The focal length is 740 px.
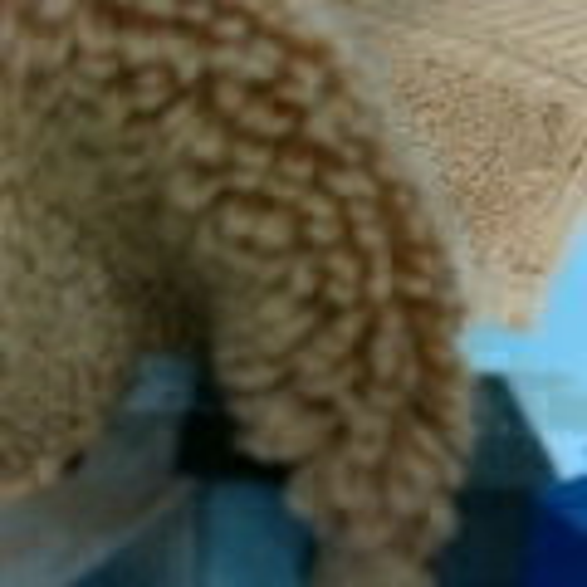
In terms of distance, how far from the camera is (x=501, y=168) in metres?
0.14
